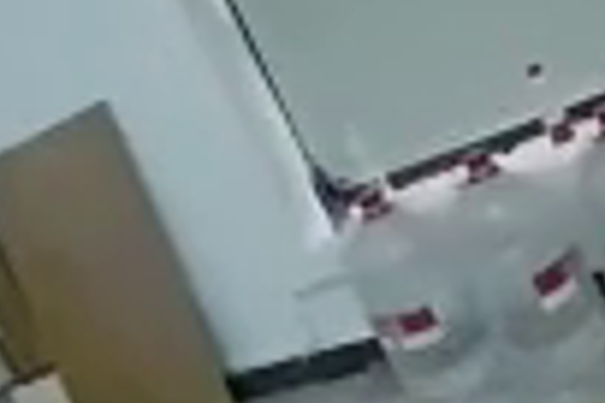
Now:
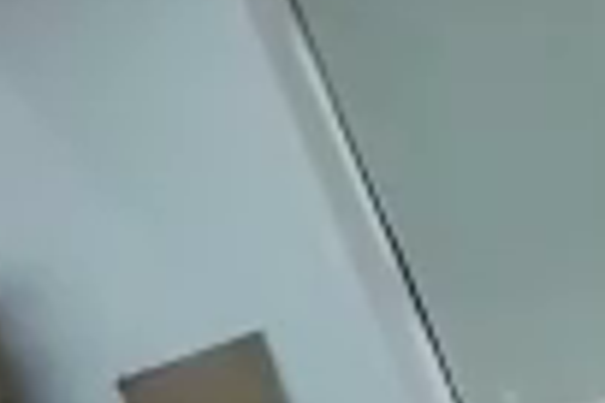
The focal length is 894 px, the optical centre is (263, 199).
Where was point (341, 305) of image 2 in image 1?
[180, 65]
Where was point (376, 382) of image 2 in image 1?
[223, 138]
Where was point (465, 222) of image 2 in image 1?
out of view
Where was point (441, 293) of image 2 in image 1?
[279, 44]
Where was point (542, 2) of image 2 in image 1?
out of view
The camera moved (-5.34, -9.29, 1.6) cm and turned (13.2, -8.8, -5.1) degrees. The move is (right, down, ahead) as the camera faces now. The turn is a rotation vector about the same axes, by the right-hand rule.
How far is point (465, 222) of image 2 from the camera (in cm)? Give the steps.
Same point in image 1: out of view, so can't triangulate
Depth by eye ~ 229.5 cm
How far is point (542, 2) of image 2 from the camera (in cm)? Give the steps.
Same point in image 1: out of view, so can't triangulate
Depth by eye ~ 211.5 cm
